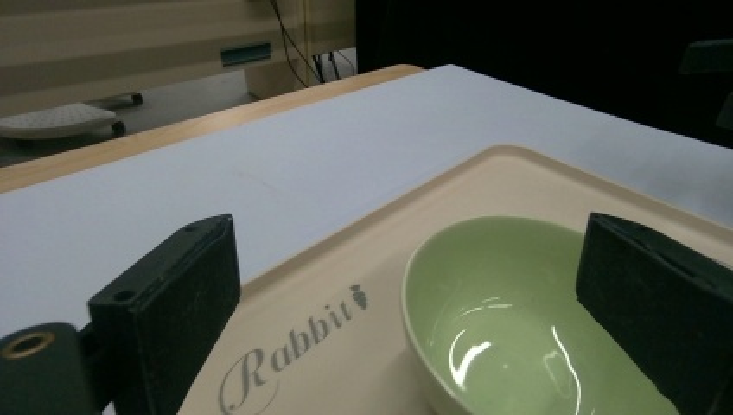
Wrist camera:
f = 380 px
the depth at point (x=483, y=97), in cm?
About 52.7 centimeters.

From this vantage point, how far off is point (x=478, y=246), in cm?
About 20.9 centimeters.

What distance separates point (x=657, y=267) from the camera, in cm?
About 7.1 centimeters.

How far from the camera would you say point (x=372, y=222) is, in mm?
About 291 millimeters.

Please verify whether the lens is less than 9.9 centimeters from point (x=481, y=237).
No.

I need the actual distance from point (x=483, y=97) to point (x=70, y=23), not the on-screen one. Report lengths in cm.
About 114.9 centimeters.

